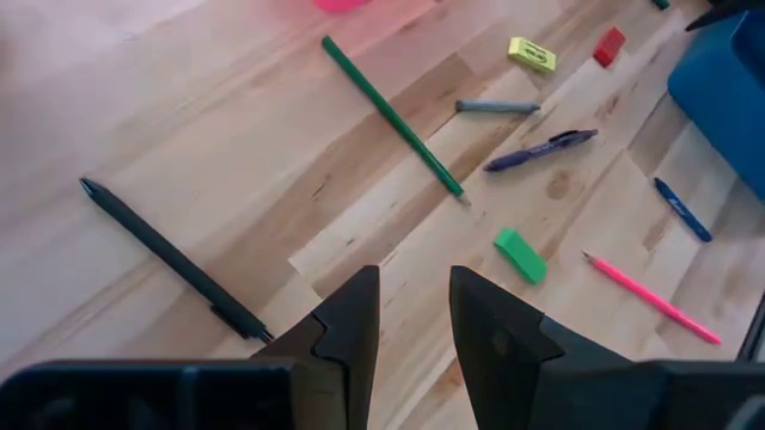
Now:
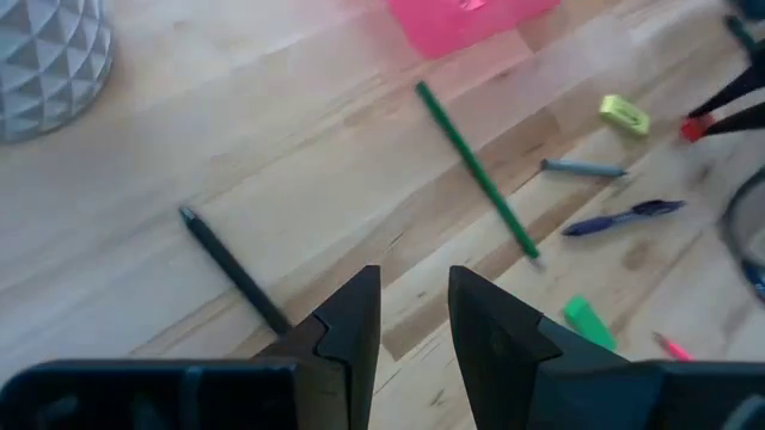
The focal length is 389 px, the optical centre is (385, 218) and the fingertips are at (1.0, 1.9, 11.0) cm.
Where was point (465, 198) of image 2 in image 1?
[383, 146]
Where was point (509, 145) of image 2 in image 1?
[422, 91]
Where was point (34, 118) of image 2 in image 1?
out of view
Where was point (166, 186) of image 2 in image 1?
[65, 162]
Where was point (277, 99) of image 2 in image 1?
[176, 66]
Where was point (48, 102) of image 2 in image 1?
out of view
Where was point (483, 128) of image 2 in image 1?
[395, 77]
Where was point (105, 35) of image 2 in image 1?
out of view
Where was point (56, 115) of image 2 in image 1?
out of view
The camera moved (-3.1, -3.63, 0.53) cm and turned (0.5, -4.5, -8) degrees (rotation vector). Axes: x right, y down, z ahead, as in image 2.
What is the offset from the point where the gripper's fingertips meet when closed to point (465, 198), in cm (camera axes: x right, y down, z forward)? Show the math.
Same point in image 1: (383, 146)
Lens distortion: small
Corrected for the turn = (383, 146) rotated by (-0.5, 4.5, 8) degrees = (423, 152)
Parallax in y = 152 - 198 = -46 px
Pixels from centre = 152 - 218 = -66 px
Depth = (focal length × move down - pixels from centre × move ahead) / parallax = (389 × (-3.63) - (-66) × 0.53) / (-46) = (-1412.07 - (-34.98)) / (-46) = -1377.09 / (-46) = 29.9 cm
Right of the camera = (x - centre x) × depth / focal length = (465 - 385) × 29.9 / 389 = 6.1 cm
Down from the camera = (y - centre y) × depth / focal length = (198 - 218) × 29.9 / 389 = -1.5 cm
Offset = (right, down, depth) - fingertips = (6.1, -1.5, 29.9) - (1.0, 1.9, 11.0) = (5.1, -3.4, 18.9) cm
Between the fingers? no
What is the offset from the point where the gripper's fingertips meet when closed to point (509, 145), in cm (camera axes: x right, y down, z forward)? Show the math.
Same point in image 1: (422, 91)
Lens distortion: small
Corrected for the turn = (422, 91) rotated by (-0.5, 4.5, 8) degrees = (470, 102)
Parallax in y = 102 - 145 = -43 px
Pixels from centre = 102 - 218 = -116 px
Depth = (focal length × move down - pixels from centre × move ahead) / parallax = (389 × (-3.63) - (-116) × 0.53) / (-43) = (-1412.07 - (-61.48)) / (-43) = -1350.59 / (-43) = 31.4 cm
Right of the camera = (x - centre x) × depth / focal length = (509 - 385) × 31.4 / 389 = 10.0 cm
Down from the camera = (y - centre y) × depth / focal length = (145 - 218) × 31.4 / 389 = -5.9 cm
Offset = (right, down, depth) - fingertips = (10.0, -5.9, 31.4) - (1.0, 1.9, 11.0) = (9.0, -7.8, 20.4) cm
Between the fingers? no
